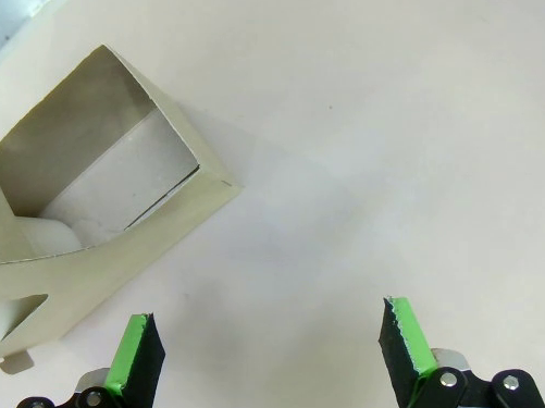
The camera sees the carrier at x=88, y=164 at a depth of 0.258 m.
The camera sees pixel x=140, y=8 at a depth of 0.270 m.
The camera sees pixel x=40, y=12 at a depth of 1.339 m.
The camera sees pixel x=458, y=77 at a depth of 0.237 m.
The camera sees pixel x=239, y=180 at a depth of 0.248 m.
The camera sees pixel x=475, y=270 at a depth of 0.224 m.
